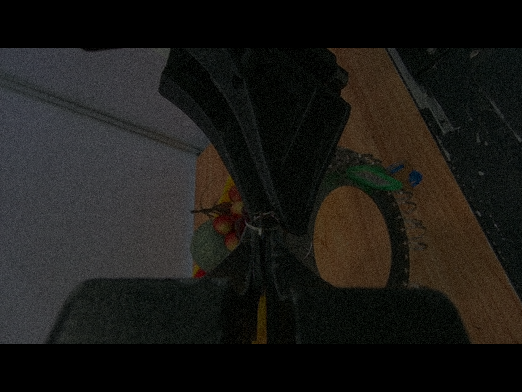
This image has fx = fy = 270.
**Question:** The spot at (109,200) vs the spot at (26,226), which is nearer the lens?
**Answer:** spot at (26,226)

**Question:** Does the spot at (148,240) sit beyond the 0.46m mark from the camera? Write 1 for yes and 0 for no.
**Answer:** 1

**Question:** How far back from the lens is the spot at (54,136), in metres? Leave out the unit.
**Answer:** 0.746

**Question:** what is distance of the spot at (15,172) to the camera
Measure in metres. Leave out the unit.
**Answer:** 0.652

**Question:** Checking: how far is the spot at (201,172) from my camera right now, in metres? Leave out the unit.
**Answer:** 0.923

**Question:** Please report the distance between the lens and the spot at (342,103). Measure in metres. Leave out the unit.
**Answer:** 0.148

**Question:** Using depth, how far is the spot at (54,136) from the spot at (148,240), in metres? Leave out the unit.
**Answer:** 0.394

